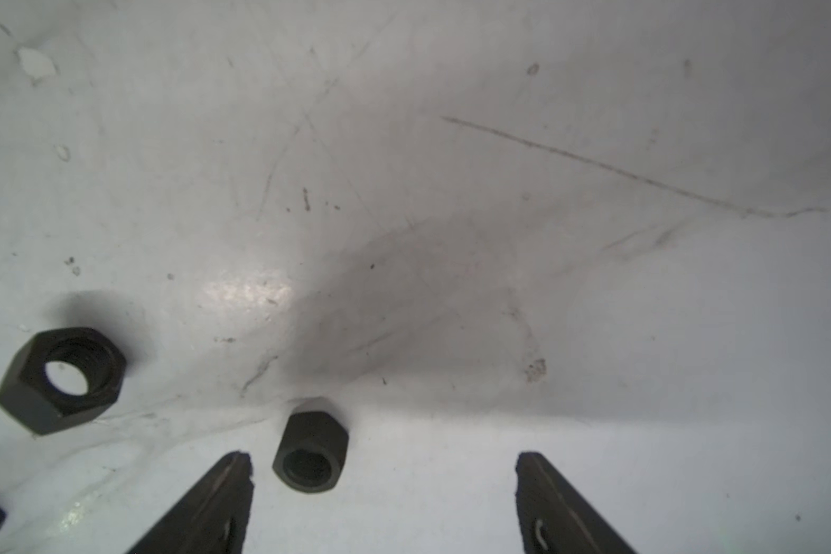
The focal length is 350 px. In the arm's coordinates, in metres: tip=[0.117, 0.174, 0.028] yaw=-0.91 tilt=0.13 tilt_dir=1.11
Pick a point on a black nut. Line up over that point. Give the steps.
Black nut: pixel (311, 447)
Going straight down, the gripper lands at: (390, 416)
Gap right in the image ≈ -0.023 m
Gap up in the image ≈ -0.001 m
Image right, in the arm's axes = (cos(yaw), sin(yaw)) = (cos(-0.91), sin(-0.91)) = (0.614, -0.790)
Image up, in the arm's axes = (-sin(yaw), cos(yaw)) = (0.790, 0.614)
Move = gap right * image right + gap up * image up = -0.023 * (0.614, -0.790) + (-0.001) * (0.790, 0.614) = (-0.015, 0.018) m
New position = tip + move = (0.117, 0.174) + (-0.015, 0.018) = (0.102, 0.192) m
Length of the move = sqrt((-0.015)^2 + 0.018^2) = 0.023 m
Lined up already (within 0.02 m)? 0.023 >= 0.02, so no
